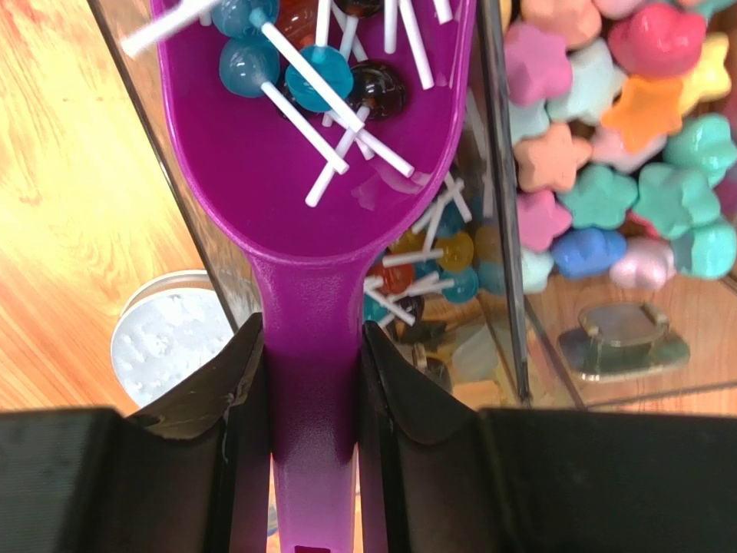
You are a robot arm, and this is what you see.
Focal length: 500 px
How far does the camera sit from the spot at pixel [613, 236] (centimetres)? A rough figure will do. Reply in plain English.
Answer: The camera is 18 centimetres from the spot at pixel [613, 236].
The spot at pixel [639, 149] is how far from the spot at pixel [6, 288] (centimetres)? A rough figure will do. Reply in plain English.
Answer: Just about 25 centimetres.
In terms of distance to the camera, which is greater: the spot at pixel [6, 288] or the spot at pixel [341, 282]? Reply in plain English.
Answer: The spot at pixel [6, 288] is the farther one.
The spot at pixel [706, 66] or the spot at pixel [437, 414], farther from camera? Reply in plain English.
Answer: It's the spot at pixel [706, 66].
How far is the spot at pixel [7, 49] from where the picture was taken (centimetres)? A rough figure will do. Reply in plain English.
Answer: It's 15 centimetres away.
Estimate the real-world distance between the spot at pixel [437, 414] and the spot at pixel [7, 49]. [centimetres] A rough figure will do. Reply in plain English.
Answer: Roughly 18 centimetres.
